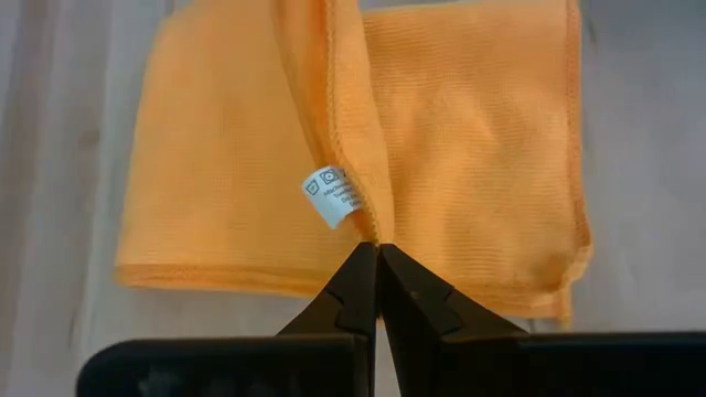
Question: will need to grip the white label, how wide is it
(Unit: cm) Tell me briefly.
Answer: The white label: about 1.5 centimetres.

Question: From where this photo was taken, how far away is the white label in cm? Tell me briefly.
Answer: Estimated at 12.2 centimetres.

